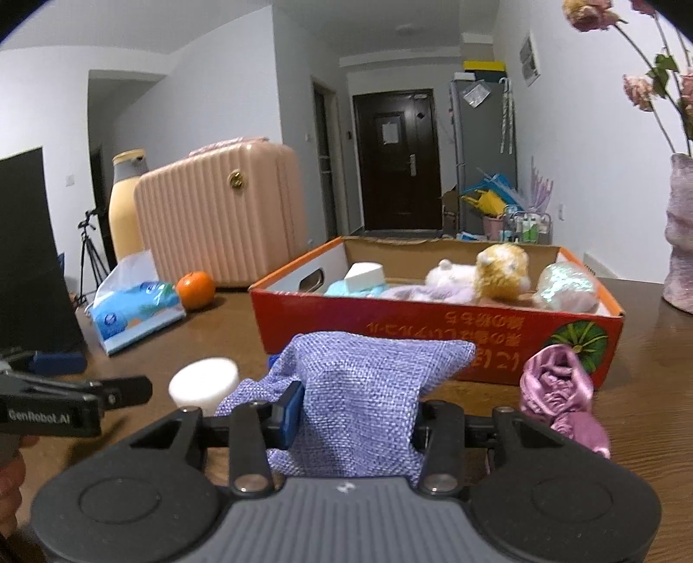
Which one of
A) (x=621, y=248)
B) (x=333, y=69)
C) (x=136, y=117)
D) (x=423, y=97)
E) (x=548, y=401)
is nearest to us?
(x=548, y=401)

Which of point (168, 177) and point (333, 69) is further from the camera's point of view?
point (333, 69)

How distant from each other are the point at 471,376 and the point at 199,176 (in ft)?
1.512

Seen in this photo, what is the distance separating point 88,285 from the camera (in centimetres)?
196.2

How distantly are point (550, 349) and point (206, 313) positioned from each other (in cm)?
42.9

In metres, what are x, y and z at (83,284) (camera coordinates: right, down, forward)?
(-2.086, -0.226, 1.912)

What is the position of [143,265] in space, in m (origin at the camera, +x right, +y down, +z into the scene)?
(-0.295, -0.068, 0.396)

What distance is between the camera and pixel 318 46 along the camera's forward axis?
2867 mm

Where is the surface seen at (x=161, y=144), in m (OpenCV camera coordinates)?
(-1.979, -1.794, 2.674)

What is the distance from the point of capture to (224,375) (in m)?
0.236

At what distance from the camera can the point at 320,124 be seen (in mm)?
3364

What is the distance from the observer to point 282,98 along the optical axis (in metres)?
2.318

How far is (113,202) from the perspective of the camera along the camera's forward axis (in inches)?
20.65

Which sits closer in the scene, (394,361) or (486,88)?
(394,361)

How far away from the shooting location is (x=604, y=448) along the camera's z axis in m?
0.105

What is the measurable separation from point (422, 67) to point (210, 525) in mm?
4966

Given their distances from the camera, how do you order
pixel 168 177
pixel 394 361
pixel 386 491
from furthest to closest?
pixel 168 177, pixel 394 361, pixel 386 491

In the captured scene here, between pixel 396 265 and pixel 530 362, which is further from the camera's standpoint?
pixel 396 265

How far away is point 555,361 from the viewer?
17.5 centimetres

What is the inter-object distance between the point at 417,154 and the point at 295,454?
471.4 centimetres

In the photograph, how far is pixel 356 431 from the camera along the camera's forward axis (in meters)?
0.109

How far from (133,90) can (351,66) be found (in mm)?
2943

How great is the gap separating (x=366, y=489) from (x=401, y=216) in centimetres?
481.9
